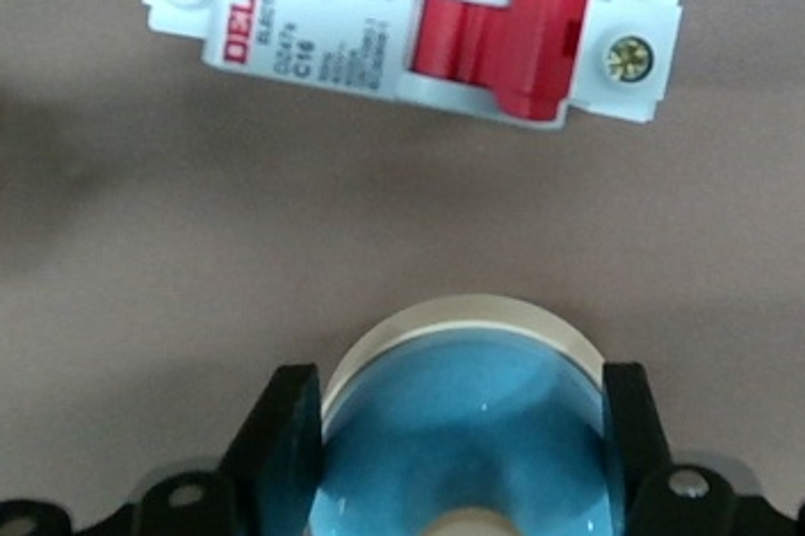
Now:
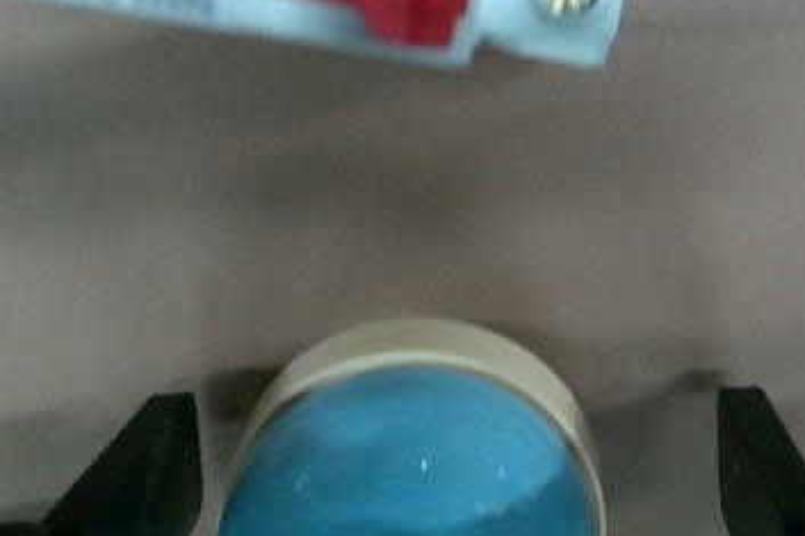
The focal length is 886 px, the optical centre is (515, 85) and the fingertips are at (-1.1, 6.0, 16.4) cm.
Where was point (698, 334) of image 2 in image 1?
[713, 309]
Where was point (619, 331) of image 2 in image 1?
[647, 312]
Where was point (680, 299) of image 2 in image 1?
[700, 290]
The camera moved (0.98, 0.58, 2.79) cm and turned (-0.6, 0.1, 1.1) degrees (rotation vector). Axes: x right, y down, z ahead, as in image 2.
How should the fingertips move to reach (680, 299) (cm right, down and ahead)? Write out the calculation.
In image 1: (700, 290)
Lens distortion: small
With the camera's turn undone = (700, 290) rotated by (0.6, -0.1, -1.1) degrees = (702, 277)
Shift in x = 702 - 680 = 22 px
Pixels from centre = 702 - 515 = 187 px
Depth = (focal length * move right - pixels from centre * move ahead) / shift = (886 * 0.98 - 187 * 2.79) / 22 = (868.28 - 521.73) / 22 = 346.55 / 22 = 15.8 cm
Right of the camera = (x - centre x) * depth / focal length = (680 - 515) * 15.8 / 886 = 2.9 cm
Down from the camera = (y - centre y) * depth / focal length = (299 - 85) * 15.8 / 886 = 3.8 cm
From the fingertips = (right, down, depth) - fingertips = (2.9, 3.8, 15.8) - (-1.1, 6.0, 16.4) = (4.0, -2.2, -0.6) cm
Between the fingers? no
